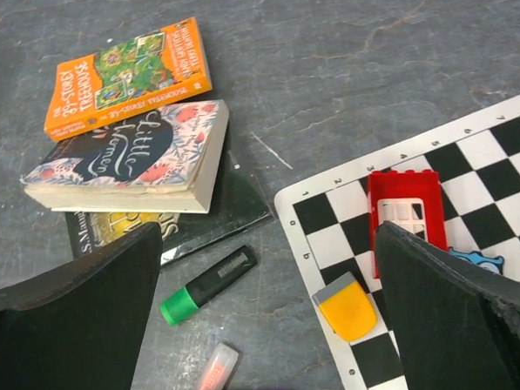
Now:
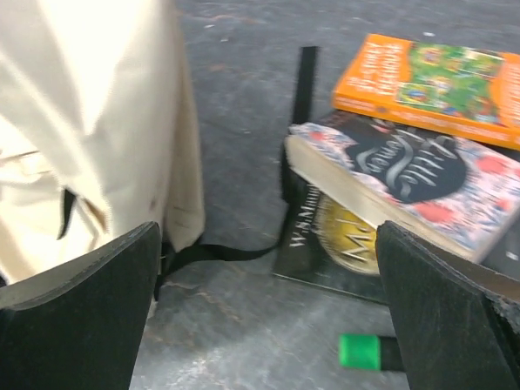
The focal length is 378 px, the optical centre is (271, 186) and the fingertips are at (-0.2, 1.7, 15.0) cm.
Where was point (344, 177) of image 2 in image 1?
[83, 190]
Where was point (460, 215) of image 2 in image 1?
[173, 163]
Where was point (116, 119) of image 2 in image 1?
out of view
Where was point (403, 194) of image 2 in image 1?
[130, 174]
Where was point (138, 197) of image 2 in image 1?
out of view
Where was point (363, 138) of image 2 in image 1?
[88, 151]
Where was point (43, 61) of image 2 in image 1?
out of view
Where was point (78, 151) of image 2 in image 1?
out of view
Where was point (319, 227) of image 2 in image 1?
[99, 240]
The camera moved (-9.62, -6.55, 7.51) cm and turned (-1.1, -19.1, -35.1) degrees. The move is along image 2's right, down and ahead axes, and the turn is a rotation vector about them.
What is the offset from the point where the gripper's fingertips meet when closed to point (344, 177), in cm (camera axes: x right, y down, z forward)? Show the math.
In image 1: (83, 190)
Lens distortion: small
Corrected for the turn = (83, 190) rotated by (1.1, 19.1, 35.1) degrees = (245, 120)
Shift in x = 245 - 344 = -99 px
Pixels from centre = 245 - 271 = -26 px
Depth = (focal length × move right - pixels from centre × move ahead) / shift = (378 × (-9.62) - (-26) × 7.51) / (-99) = (-3636.36 - (-195.26)) / (-99) = -3441.1 / (-99) = 34.8 cm
Right of the camera = (x - centre x) × depth / focal length = (344 - 271) × 34.8 / 378 = 6.7 cm
Down from the camera = (y - centre y) × depth / focal length = (177 - 186) × 34.8 / 378 = -0.8 cm
Offset = (right, down, depth) - fingertips = (6.7, -0.8, 34.8) - (-0.2, 1.7, 15.0) = (6.9, -2.5, 19.8) cm
Would closing now pinch that exact spot? no
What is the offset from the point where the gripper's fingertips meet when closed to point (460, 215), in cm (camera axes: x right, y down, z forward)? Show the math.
In image 1: (173, 163)
Lens distortion: small
Corrected for the turn = (173, 163) rotated by (1.1, 19.1, 35.1) degrees = (326, 143)
Shift in x = 326 - 460 = -134 px
Pixels from centre = 326 - 271 = 55 px
Depth = (focal length × move right - pixels from centre × move ahead) / shift = (378 × (-9.62) - 55 × 7.51) / (-134) = (-3636.36 - 413.05) / (-134) = -4049.41 / (-134) = 30.2 cm
Right of the camera = (x - centre x) × depth / focal length = (460 - 271) × 30.2 / 378 = 15.1 cm
Down from the camera = (y - centre y) × depth / focal length = (215 - 186) × 30.2 / 378 = 2.3 cm
Offset = (right, down, depth) - fingertips = (15.1, 2.3, 30.2) - (-0.2, 1.7, 15.0) = (15.3, 0.6, 15.2) cm
Would closing now pinch that exact spot? no
